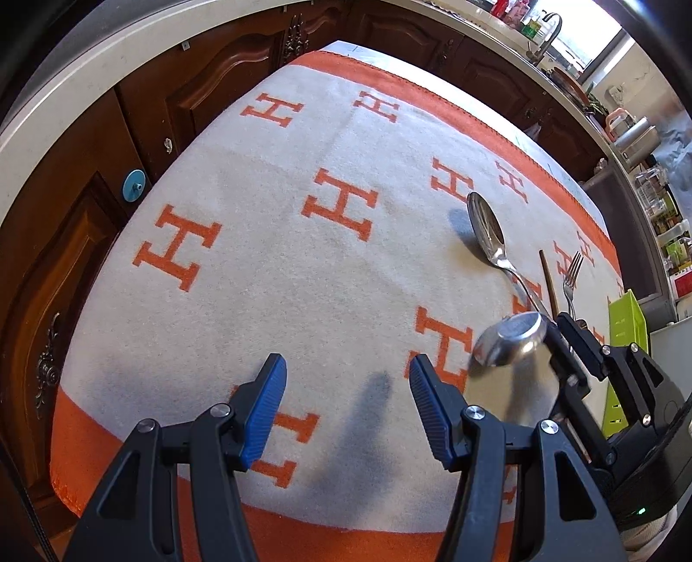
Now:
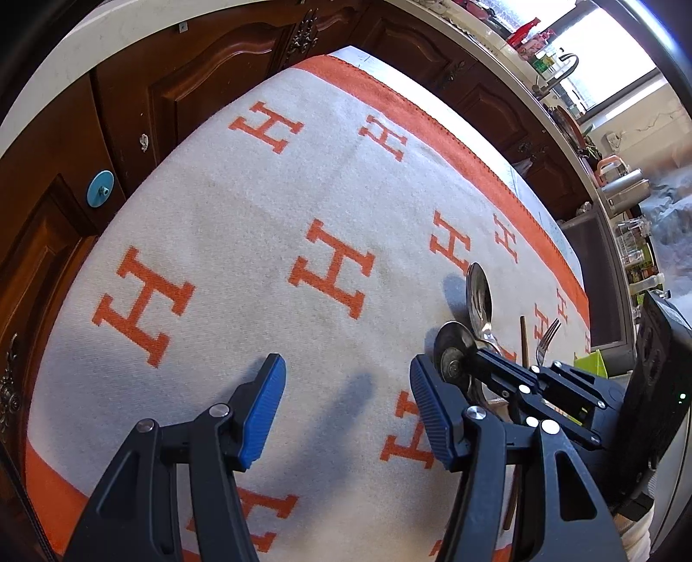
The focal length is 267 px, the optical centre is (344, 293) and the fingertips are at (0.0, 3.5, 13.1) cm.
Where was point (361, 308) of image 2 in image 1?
[370, 232]
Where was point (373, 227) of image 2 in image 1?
[374, 171]
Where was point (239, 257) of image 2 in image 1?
[259, 200]
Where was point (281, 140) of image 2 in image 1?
[285, 118]
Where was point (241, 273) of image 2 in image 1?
[260, 212]
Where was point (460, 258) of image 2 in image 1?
[464, 195]
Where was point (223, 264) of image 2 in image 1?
[245, 206]
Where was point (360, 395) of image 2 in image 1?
[376, 308]
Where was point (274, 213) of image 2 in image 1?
[285, 167]
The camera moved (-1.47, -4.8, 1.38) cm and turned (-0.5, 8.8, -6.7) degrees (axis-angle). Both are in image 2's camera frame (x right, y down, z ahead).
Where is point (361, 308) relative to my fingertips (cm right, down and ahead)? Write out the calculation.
Match in image 1: (370, 232)
Lens distortion: small
With the camera's turn undone = (370, 232) rotated by (0.5, -8.8, 6.7) degrees = (336, 231)
Shift in y = 231 - 308 = -77 px
Pixels from centre = 231 - 293 = -62 px
Depth = (focal length · move down - pixels from centre · move ahead) / shift = (267 · (-4.8) - (-62) · 1.38) / (-77) = (-1281.6 - (-85.56)) / (-77) = -1196.04 / (-77) = 15.5 cm
Right of the camera = (x - centre x) · depth / focal length = (361 - 344) · 15.5 / 267 = 1.0 cm
Down from the camera = (y - centre y) · depth / focal length = (308 - 293) · 15.5 / 267 = 0.9 cm
Offset = (right, down, depth) - fingertips = (1.0, 0.9, 15.5) - (0.0, 3.5, 13.1) = (1.0, -2.6, 2.4) cm
Would the fingertips close on that exact spot? no
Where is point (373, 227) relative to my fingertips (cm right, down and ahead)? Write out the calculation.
Match in image 1: (374, 171)
Lens distortion: too large to triangulate
Depth by eye ≈ 17.3 cm
Right of the camera = (x - centre x) · depth / focal length = (373 - 344) · 17.3 / 267 = 1.9 cm
Down from the camera = (y - centre y) · depth / focal length = (227 - 293) · 17.3 / 267 = -4.3 cm
Offset = (right, down, depth) - fingertips = (1.9, -4.3, 17.3) - (0.0, 3.5, 13.1) = (1.9, -7.8, 4.2) cm
Would the fingertips close on that exact spot? no
